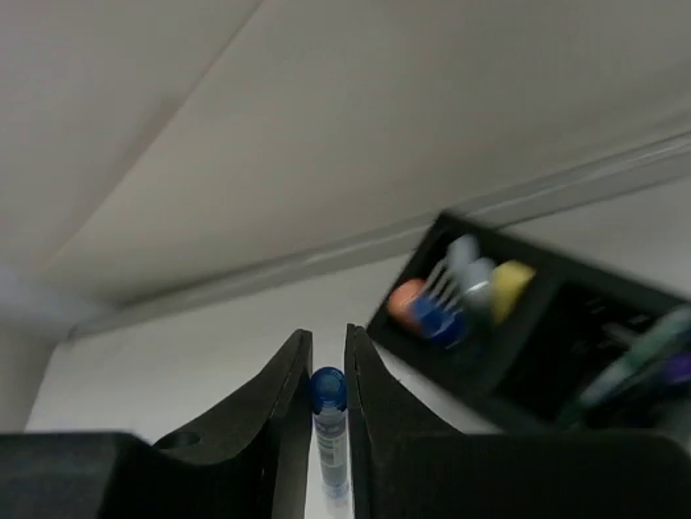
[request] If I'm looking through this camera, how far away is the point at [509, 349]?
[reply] About 0.287 m
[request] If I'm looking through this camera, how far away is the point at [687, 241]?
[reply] About 0.382 m
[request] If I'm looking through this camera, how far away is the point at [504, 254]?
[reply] About 0.315 m
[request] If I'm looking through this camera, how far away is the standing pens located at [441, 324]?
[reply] About 0.314 m
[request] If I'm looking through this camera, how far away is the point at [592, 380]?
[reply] About 0.353 m
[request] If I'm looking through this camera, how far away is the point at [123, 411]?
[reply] About 0.692 m
